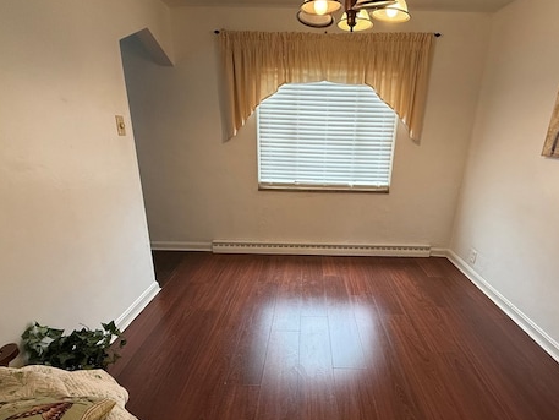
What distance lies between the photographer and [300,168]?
3.27 m

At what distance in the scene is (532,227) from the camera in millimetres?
2034

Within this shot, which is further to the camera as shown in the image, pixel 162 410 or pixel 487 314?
pixel 487 314

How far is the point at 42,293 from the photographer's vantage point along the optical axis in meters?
1.56

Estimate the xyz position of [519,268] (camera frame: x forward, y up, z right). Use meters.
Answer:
(2.14, -0.46, 1.86)

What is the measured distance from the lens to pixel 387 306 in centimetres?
235

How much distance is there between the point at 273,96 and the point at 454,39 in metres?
1.75

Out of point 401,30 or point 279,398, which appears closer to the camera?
point 279,398

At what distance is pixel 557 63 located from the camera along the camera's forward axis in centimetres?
195

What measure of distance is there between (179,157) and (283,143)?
3.53 ft

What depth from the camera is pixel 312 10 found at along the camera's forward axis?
4.94 ft

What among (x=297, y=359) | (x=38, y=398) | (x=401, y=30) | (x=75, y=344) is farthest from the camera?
(x=401, y=30)

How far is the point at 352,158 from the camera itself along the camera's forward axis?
125 inches

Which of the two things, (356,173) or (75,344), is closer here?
(75,344)

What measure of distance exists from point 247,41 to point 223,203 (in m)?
1.56

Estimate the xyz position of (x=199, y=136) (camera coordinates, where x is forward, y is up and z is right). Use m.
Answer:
(3.23, 0.71, -0.77)

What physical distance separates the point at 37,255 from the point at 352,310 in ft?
6.50

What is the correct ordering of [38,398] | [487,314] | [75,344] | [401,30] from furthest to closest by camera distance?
1. [401,30]
2. [487,314]
3. [75,344]
4. [38,398]

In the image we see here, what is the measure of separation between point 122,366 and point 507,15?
3.88 meters

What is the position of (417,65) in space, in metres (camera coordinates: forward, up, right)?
(2.83, 1.31, 1.29)

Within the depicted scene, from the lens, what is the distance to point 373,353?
182 cm

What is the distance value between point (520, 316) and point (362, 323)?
1.20 meters

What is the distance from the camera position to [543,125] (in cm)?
202
